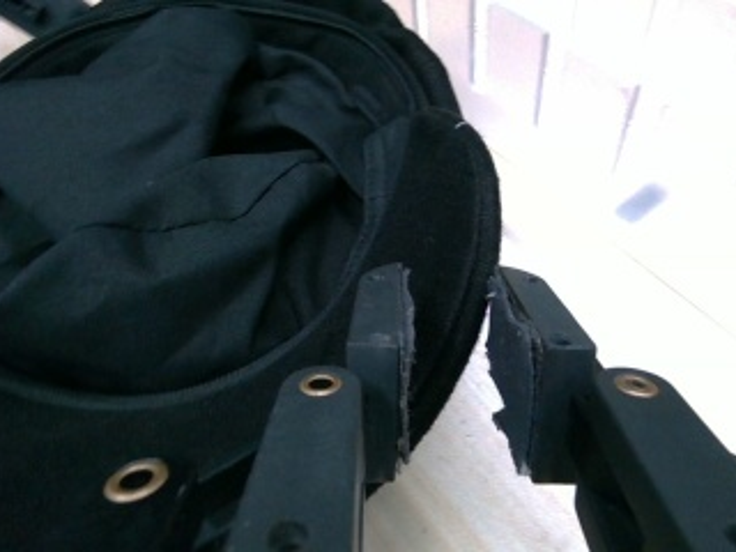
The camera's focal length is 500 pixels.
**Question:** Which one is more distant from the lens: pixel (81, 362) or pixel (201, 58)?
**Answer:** pixel (201, 58)

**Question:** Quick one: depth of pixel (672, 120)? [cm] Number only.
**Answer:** 14.5

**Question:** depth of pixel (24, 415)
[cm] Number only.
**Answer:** 13.2

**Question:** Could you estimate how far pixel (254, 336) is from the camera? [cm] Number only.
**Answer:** 15.9

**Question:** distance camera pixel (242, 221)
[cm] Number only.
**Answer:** 16.4

